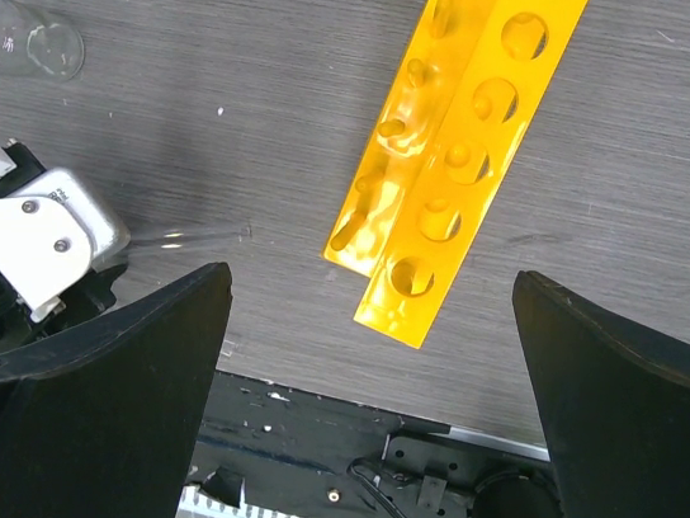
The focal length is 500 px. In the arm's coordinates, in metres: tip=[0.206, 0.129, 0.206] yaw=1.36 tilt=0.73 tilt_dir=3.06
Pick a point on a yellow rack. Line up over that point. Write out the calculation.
Yellow rack: pixel (466, 131)
Going straight down, the gripper lands at: (395, 225)
Error right in the image ≈ 0.033 m
Error up in the image ≈ 0.046 m
Image right, in the arm's axes = (cos(yaw), sin(yaw)) = (cos(1.36), sin(1.36)) = (0.209, 0.978)
Image up, in the arm's axes = (-sin(yaw), cos(yaw)) = (-0.978, 0.209)
Move = error right × image right + error up × image up = 0.033 × (0.209, 0.978) + 0.046 × (-0.978, 0.209) = (-0.038, 0.042) m
Goal = tip + move = (0.206, 0.129) + (-0.038, 0.042) = (0.168, 0.171) m
Length of the move = √((-0.038)² + 0.042²) = 0.057 m
Lined up before moving (within 0.02 m)? 0.057 ≥ 0.02, so no
